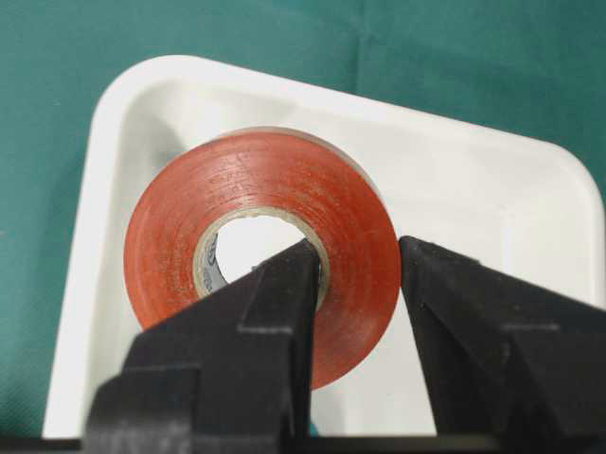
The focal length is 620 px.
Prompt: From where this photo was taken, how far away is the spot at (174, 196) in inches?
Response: 5.8in

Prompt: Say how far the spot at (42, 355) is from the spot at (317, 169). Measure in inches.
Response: 5.4in

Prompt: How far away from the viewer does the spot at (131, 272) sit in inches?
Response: 6.0in

